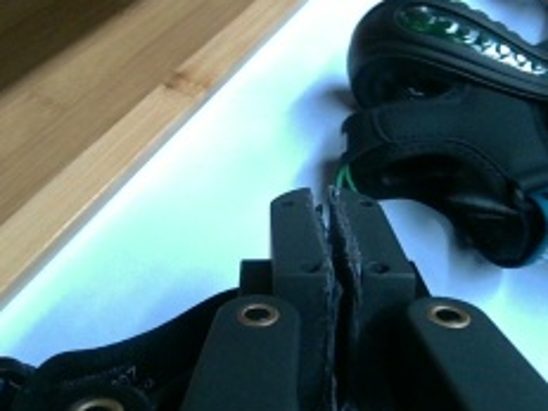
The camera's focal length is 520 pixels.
- relative depth the spot at x=380, y=15 wrt the spot at x=98, y=338 (centimeters): 4.3
- depth excess of the spot at x=72, y=55 over the spot at x=274, y=350 (centimeters): 19.3
- the spot at x=221, y=20 z distance from camera (centimeters): 29.4
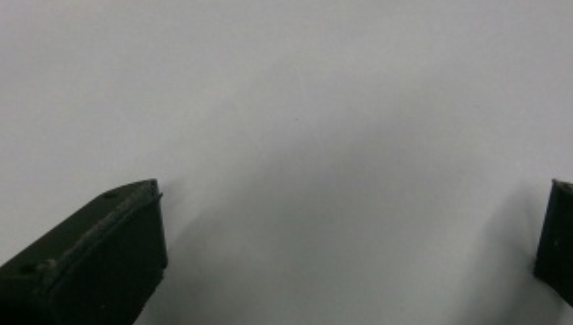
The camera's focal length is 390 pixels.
- relative depth the spot at x=64, y=37 wrt the spot at x=156, y=223 (centimeters): 6.0
- the spot at x=430, y=317 z distance from camera (centimeters): 9.6
